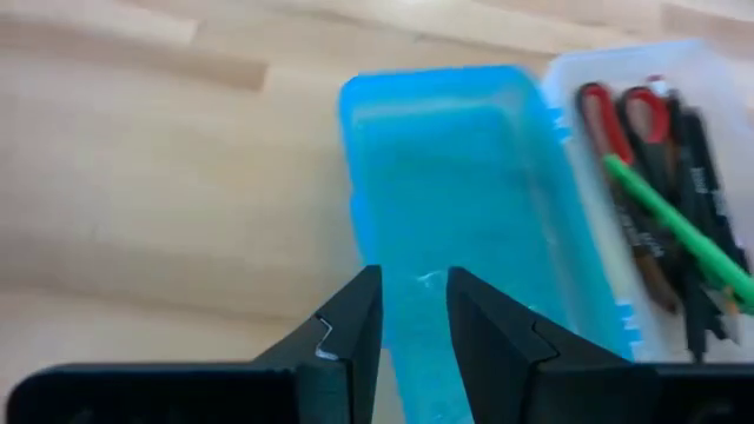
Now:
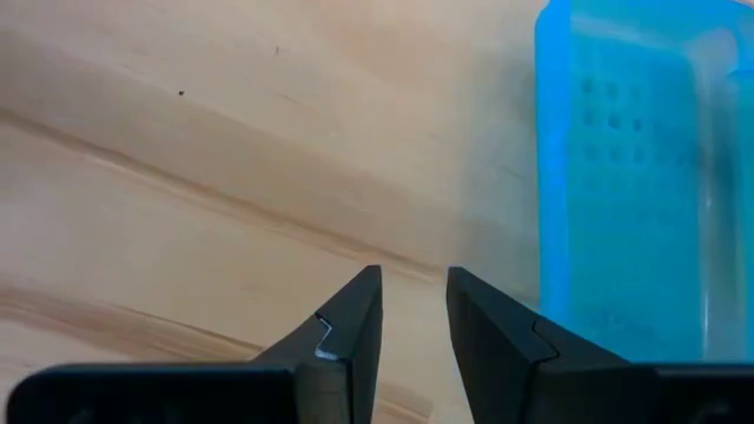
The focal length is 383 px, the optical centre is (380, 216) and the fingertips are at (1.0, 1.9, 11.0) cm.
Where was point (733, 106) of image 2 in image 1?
[545, 136]
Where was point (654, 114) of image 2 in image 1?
[475, 157]
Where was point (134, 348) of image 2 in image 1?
out of view
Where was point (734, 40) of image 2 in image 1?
[523, 91]
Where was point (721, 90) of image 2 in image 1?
[529, 126]
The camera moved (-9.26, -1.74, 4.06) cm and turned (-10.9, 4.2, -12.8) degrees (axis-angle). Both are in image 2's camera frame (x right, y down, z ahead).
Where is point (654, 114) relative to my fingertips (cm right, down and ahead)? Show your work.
Match in image 1: (475, 157)
Lens distortion: small
Without the rotation = (475, 157) rotated by (10.9, -4.2, 12.8) degrees = (468, 102)
Parallax in x = 468 − 654 = -186 px
Pixels from centre = 468 − 380 = 88 px
Depth = (focal length × move right − pixels from centre × move ahead) ÷ parallax = (383 × (-9.26) − 88 × 4.06) ÷ (-186) = (-3546.58 − 357.28) ÷ (-186) = -3903.86 ÷ (-186) = 21.0 cm
Right of the camera ≈ 15.3 cm
Down from the camera ≈ -5.6 cm
From the fingertips = (right, down, depth) − fingertips = (15.3, -5.6, 21.0) − (1.0, 1.9, 11.0) = (14.3, -7.5, 10.0) cm
If I closed now, would that point be between the fingertips? no
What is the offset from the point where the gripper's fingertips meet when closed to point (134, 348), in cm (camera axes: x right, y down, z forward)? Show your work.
Match in image 1: out of view, so can't triangulate
Depth by eye ≈ 15.2 cm
Right of the camera ≈ -9.9 cm
Down from the camera ≈ 5.3 cm
From the fingertips = (right, down, depth) − fingertips = (-9.9, 5.3, 15.2) − (1.0, 1.9, 11.0) = (-10.9, 3.4, 4.2) cm
If I closed now, would that point be between the fingertips? no
